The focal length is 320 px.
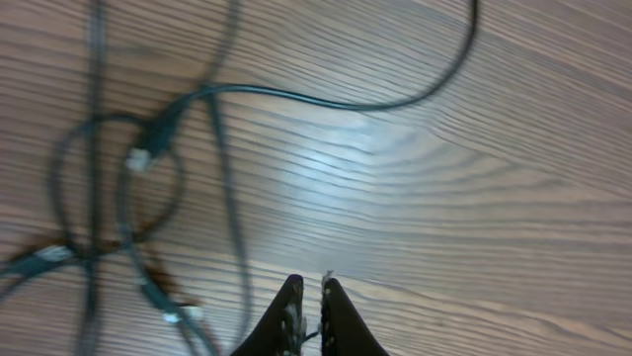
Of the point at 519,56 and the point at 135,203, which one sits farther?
the point at 519,56

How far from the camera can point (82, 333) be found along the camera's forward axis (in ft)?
0.719

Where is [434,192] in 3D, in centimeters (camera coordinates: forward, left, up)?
(25.6, -9.4, -1.1)

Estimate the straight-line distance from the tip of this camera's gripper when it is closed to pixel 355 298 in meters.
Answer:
0.173

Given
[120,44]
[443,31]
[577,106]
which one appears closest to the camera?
[120,44]

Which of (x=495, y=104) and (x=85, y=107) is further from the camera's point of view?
(x=495, y=104)

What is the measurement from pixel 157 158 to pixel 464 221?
239mm

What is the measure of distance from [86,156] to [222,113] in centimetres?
9.2

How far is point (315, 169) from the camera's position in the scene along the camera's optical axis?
236 millimetres

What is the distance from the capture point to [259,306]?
24.0cm

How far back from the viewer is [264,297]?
240mm

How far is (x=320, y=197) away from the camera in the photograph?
0.239 m

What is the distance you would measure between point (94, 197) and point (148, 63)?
0.095m

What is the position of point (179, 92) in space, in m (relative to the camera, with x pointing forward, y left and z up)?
(0.213, 0.092, 0.058)

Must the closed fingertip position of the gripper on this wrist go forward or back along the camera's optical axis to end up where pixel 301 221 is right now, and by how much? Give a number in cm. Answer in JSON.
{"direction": "forward", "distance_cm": 14.3}

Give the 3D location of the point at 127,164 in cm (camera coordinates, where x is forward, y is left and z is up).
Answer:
(21.2, 12.6, 1.0)

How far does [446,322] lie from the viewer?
0.895 feet

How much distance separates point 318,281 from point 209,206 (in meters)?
0.099

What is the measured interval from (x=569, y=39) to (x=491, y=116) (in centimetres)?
9.5

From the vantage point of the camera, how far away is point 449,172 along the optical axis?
257mm

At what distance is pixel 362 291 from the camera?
0.255 metres

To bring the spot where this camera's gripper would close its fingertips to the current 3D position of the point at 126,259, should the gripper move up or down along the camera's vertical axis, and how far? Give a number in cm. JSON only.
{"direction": "down", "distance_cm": 2.2}

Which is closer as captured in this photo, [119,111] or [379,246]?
[119,111]

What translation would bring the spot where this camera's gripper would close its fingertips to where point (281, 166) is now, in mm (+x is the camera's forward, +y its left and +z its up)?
(136, 24, 43)

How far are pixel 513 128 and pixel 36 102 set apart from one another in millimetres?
344

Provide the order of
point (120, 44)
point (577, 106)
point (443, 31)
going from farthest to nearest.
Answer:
point (577, 106) > point (443, 31) > point (120, 44)

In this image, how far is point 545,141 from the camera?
0.270 m
